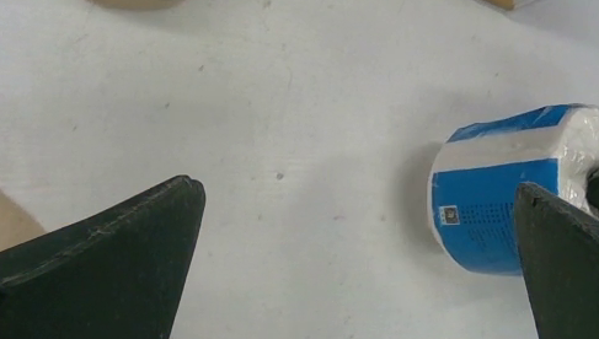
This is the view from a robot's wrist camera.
How far from the surface at 469,261 is the surface at 313,98, in inches? Answer in JSON.

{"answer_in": 6.3}

How far from the surface at 76,171 is the surface at 155,242, in inches? Answer in JSON.

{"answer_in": 7.5}

How far from the surface at 68,308 is the surface at 129,139, in inches? Answer in JSON.

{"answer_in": 9.1}

Estimate the camera's range to the surface at 313,98. (in inches) Answer in JSON.

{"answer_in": 15.3}

Checking: how far is the surface at 155,242 from my camera right now, in inches? Answer in JSON.

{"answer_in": 5.0}

How do the surface at 68,308 and the surface at 129,139 compare, which is closer to the camera? Answer in JSON.

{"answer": "surface at 68,308"}

